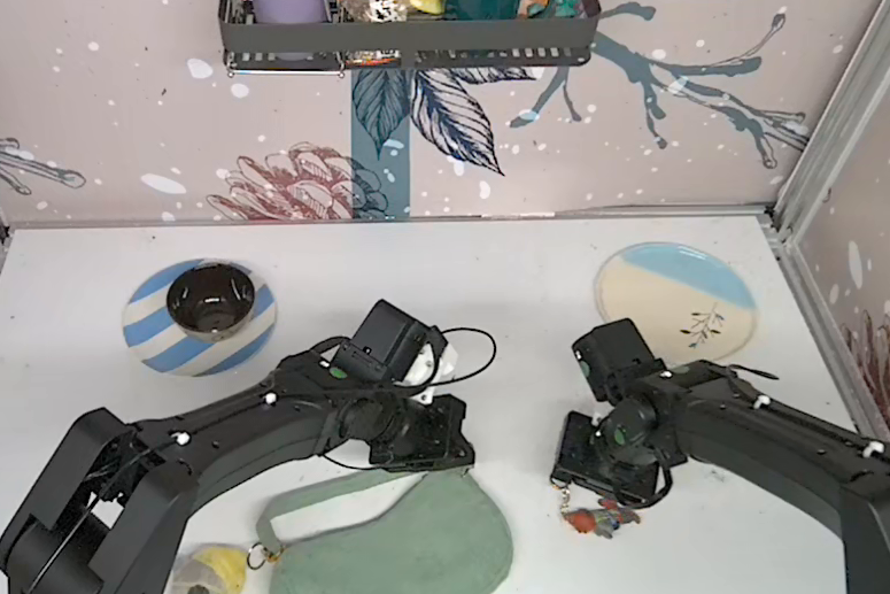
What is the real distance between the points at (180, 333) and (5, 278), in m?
0.303
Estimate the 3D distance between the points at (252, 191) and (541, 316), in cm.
46.1
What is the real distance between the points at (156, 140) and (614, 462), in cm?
75.1
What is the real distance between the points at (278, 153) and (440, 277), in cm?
29.2
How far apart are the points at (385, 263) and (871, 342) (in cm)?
64.9
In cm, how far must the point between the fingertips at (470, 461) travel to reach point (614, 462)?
15.8
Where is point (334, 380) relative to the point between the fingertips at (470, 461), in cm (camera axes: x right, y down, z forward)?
-14.1, -10.6, -19.1
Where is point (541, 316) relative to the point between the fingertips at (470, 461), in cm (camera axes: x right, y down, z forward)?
13.1, -14.6, 24.0
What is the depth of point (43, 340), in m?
1.095
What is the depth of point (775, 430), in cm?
58.6
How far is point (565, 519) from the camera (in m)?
0.924
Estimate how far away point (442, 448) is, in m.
0.788
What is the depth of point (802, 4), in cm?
104.1
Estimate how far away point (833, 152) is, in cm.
115.5
